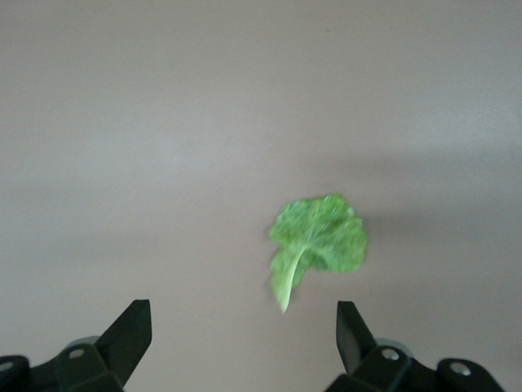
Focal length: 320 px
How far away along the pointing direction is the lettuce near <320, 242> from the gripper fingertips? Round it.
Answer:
0.27 m
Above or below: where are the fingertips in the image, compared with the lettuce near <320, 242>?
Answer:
Below
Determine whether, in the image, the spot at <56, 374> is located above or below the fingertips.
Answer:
Below
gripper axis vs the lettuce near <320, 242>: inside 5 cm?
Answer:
No
